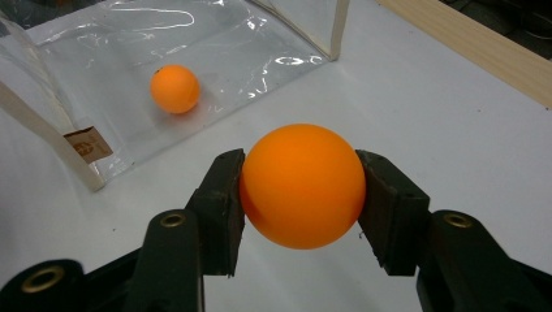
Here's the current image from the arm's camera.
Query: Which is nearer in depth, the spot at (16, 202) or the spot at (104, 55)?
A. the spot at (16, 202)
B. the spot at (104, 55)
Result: A.
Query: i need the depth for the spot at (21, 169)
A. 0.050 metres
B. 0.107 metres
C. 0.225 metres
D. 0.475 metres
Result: C.
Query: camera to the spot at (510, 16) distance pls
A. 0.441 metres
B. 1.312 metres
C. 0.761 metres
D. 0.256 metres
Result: B.
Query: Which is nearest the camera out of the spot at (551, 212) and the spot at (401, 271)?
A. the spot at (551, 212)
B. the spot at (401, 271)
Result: B.
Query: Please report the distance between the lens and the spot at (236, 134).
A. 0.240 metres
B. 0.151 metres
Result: A.
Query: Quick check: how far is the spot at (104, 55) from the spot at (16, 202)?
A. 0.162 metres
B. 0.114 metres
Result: A.
